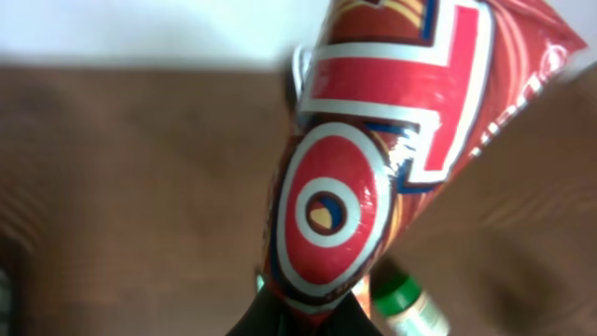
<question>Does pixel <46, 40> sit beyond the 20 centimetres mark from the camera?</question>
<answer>Yes.</answer>
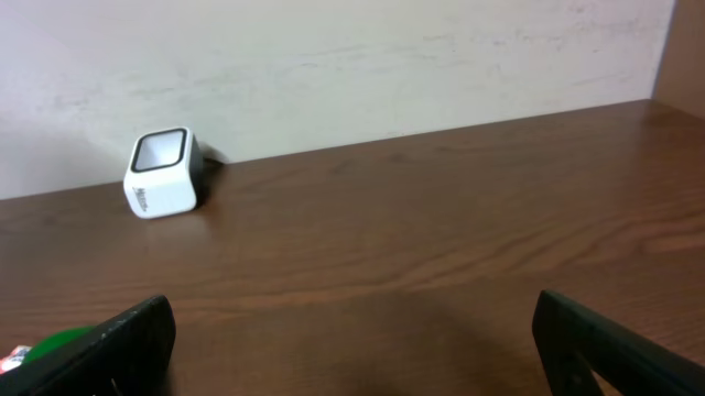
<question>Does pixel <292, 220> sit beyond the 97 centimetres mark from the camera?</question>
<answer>No.</answer>
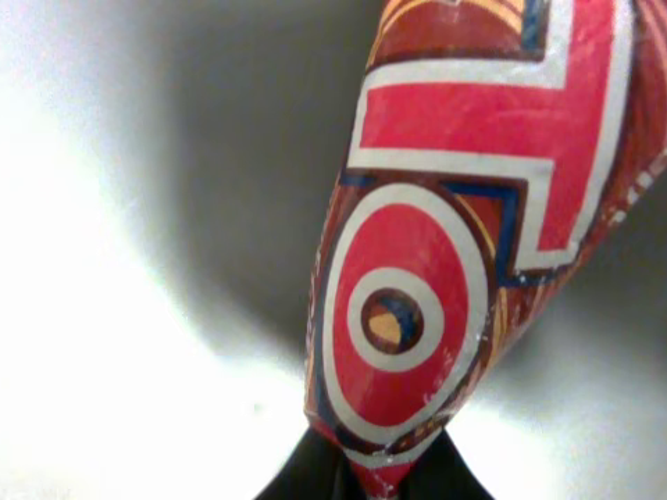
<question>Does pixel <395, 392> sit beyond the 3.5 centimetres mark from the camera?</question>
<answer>Yes.</answer>
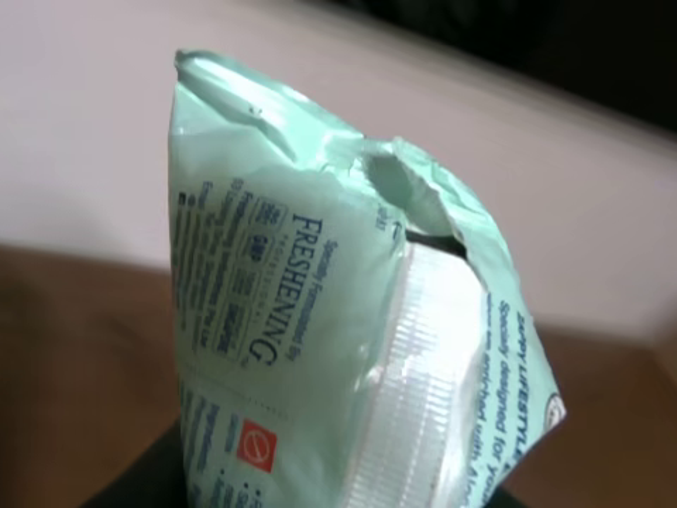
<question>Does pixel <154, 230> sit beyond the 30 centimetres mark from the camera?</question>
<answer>Yes.</answer>
